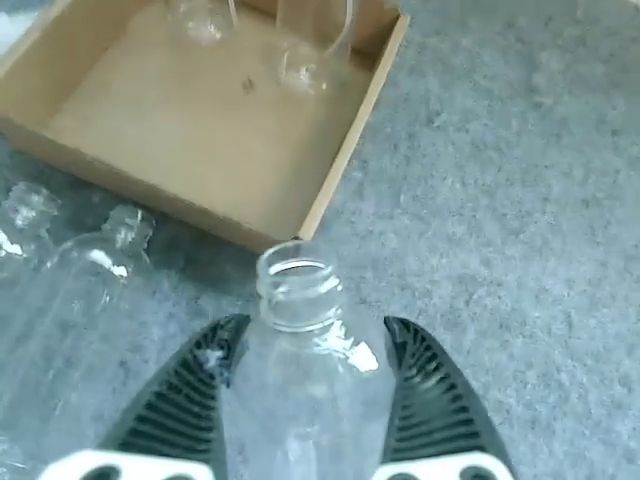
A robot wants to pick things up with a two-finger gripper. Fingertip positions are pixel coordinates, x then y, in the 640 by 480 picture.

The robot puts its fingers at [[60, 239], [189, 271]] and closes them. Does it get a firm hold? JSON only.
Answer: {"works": true}

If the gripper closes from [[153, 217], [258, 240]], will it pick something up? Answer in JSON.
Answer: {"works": false, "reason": "finger_hits_object"}

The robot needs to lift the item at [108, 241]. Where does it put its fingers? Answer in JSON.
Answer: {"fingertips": [[67, 225], [187, 275]]}

